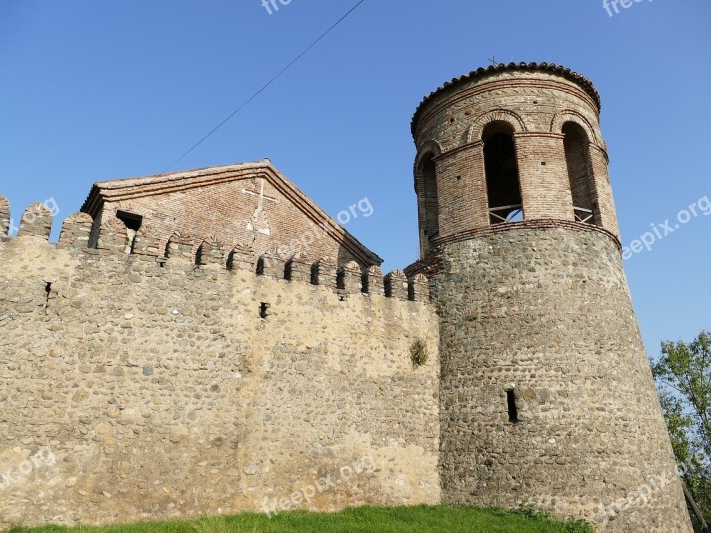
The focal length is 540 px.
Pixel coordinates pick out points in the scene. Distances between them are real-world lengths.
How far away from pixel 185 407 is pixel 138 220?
497cm

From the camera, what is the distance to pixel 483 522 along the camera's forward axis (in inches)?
333

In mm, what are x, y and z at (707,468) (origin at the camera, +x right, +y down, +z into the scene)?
(11281, 6477, 17504)

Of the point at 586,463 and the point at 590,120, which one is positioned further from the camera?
the point at 590,120

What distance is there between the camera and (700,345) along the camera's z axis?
60.4 ft

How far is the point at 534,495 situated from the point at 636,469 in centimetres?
182

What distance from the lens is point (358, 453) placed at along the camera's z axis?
947 centimetres

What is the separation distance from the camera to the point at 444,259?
11.4 m

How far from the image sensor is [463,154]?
1195cm

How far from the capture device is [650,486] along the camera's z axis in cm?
915

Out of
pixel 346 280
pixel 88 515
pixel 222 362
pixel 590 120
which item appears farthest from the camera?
pixel 590 120

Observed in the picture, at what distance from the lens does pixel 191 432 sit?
27.2ft

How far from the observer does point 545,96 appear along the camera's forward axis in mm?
12032

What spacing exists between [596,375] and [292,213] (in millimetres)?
7823

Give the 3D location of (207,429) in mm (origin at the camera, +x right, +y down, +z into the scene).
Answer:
(-2333, 2568, 8416)

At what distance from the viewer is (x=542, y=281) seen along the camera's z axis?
10.3m

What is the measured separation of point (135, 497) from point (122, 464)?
0.50m

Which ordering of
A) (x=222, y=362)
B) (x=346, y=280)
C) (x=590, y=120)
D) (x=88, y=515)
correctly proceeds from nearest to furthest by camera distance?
(x=88, y=515) → (x=222, y=362) → (x=346, y=280) → (x=590, y=120)

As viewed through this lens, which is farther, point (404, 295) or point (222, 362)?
point (404, 295)

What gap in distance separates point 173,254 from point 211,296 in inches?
38.2

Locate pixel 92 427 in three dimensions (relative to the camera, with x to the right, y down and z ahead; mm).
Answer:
(-3793, 2321, 7663)

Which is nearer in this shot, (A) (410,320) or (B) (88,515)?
(B) (88,515)

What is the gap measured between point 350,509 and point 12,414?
211 inches
